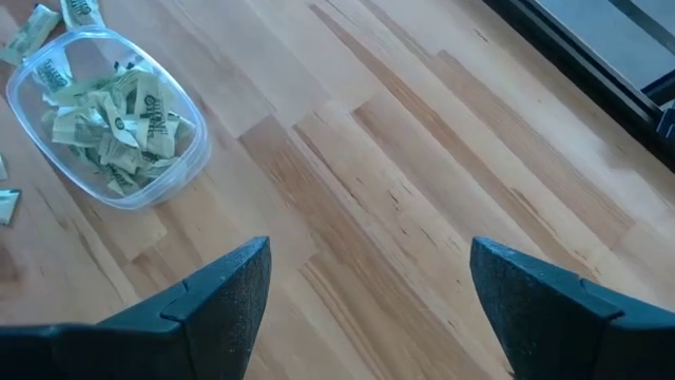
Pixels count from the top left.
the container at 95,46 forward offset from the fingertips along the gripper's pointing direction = 9.5 in
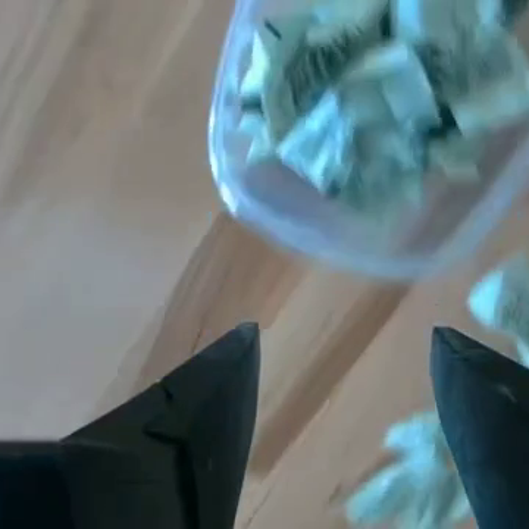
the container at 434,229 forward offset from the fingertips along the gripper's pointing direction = 3.8 in
